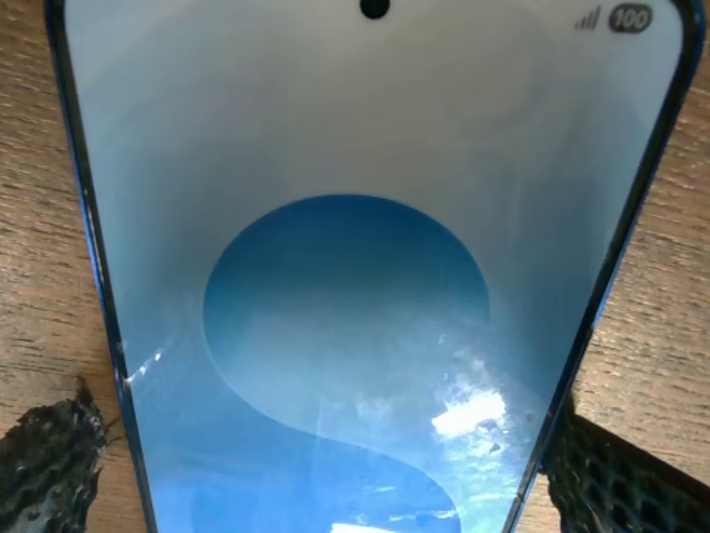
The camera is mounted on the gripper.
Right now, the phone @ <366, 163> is 2 inches from the gripper tips.
